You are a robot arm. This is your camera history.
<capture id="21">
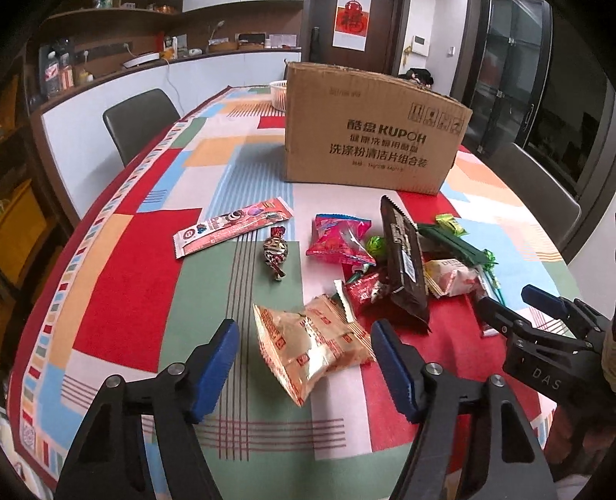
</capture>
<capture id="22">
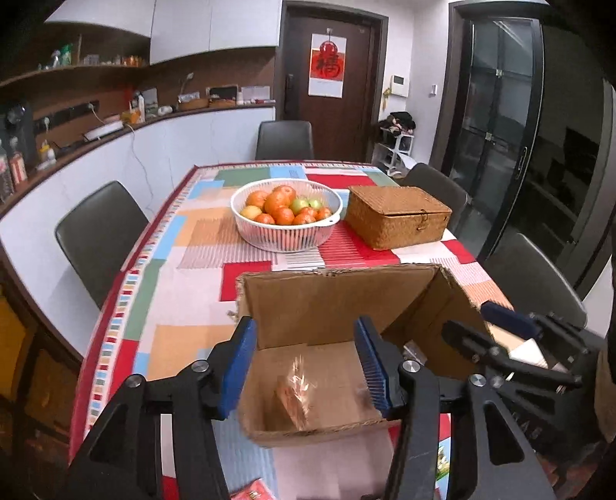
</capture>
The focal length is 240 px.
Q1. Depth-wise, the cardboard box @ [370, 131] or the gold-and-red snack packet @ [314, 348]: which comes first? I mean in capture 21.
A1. The gold-and-red snack packet.

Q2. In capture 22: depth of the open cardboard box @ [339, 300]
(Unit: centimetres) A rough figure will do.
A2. 26 cm.

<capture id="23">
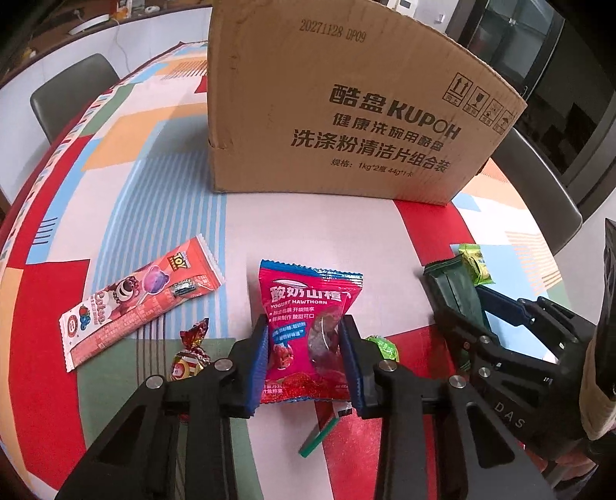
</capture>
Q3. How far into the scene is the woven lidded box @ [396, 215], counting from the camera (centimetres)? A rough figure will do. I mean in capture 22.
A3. 47 cm.

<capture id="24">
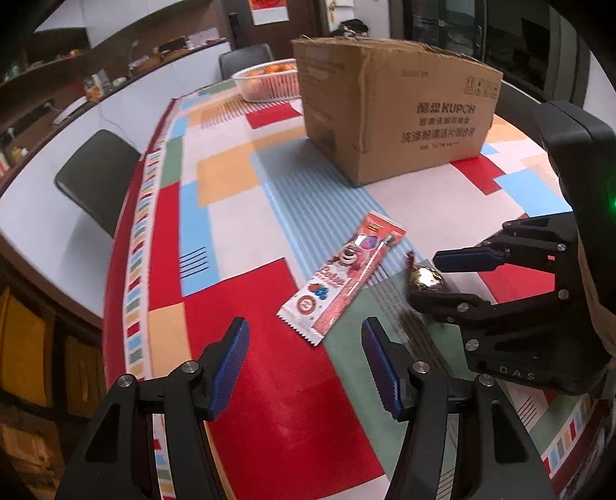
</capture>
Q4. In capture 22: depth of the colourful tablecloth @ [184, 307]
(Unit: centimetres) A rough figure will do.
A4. 36 cm.

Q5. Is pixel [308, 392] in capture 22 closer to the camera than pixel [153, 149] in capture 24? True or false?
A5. True.

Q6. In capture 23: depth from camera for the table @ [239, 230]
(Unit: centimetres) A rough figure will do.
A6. 15 cm.

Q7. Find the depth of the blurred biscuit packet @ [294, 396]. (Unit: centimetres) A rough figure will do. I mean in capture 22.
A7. 25 cm.

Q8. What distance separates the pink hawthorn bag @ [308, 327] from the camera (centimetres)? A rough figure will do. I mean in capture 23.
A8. 11 cm.

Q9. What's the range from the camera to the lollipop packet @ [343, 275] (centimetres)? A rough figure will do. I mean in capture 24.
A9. 18 cm.

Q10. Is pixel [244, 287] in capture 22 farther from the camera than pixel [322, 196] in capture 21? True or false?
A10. False.

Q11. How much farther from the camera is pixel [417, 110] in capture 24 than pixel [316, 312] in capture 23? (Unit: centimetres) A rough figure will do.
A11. 6 cm.

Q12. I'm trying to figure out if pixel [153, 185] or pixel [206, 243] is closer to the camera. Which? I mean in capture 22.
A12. Pixel [206, 243].

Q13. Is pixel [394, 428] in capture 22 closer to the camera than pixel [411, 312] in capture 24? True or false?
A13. False.

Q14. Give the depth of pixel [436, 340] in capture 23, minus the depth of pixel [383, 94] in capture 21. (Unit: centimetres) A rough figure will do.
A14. -6 cm.

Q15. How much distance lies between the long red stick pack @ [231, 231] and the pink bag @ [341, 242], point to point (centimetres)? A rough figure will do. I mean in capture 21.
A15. 10 cm.

